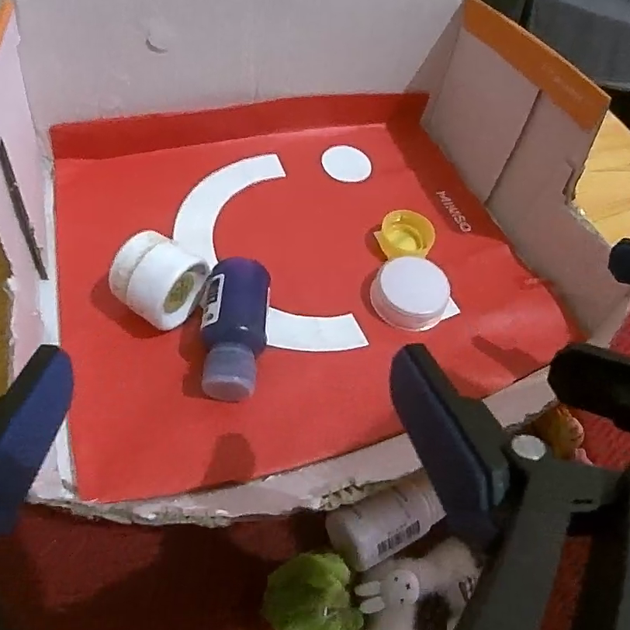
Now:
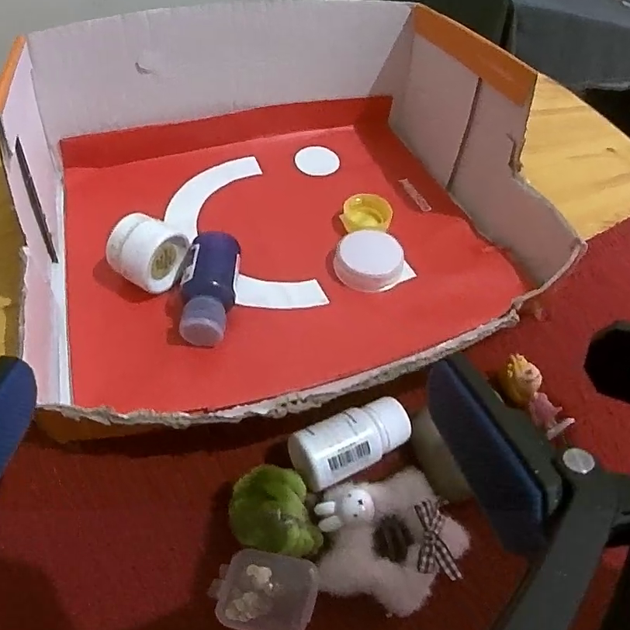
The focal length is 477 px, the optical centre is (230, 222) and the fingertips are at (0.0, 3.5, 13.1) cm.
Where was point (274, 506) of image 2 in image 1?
[316, 600]
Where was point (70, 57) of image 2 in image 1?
[65, 28]
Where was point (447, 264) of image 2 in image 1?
[490, 298]
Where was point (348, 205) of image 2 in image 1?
[386, 223]
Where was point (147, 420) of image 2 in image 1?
[174, 520]
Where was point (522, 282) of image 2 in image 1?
[567, 322]
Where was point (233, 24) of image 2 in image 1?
out of view
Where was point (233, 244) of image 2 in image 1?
[262, 274]
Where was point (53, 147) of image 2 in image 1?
[42, 134]
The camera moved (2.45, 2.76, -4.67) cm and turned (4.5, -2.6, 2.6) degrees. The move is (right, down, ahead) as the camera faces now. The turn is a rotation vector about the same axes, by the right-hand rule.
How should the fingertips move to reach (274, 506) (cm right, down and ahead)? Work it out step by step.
Same point in image 1: (316, 600)
Lens distortion: too large to triangulate
Depth by eye: about 15.5 cm
Right of the camera: about 1.6 cm
Down from the camera: about 10.6 cm
From the fingertips = (right, down, depth) - fingertips = (1.6, 10.6, 15.5) - (0.0, 3.5, 13.1) = (1.6, 7.1, 2.4) cm
Between the fingers? no
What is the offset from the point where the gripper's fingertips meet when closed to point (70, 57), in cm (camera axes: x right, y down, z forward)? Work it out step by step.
Same point in image 1: (65, 28)
Lens distortion: significant, but it mostly cancels in the depth
Without the rotation = (65, 28) rotated by (-4.5, 2.6, -2.6) degrees = (86, 80)
Parallax in y = 80 - 57 = 23 px
Pixels from centre = 80 - 222 = -142 px
Depth = (focal length * move down - pixels from centre * move ahead) / parallax = (477 * 2.76 - (-142) * (-4.67)) / 23 = (1316.52 - 663.14) / 23 = 653.38 / 23 = 28.4 cm
Right of the camera: about -10.4 cm
Down from the camera: about -10.6 cm
From the fingertips = (right, down, depth) - fingertips = (-10.4, -10.6, 28.4) - (0.0, 3.5, 13.1) = (-10.4, -14.1, 15.3) cm
Between the fingers? no
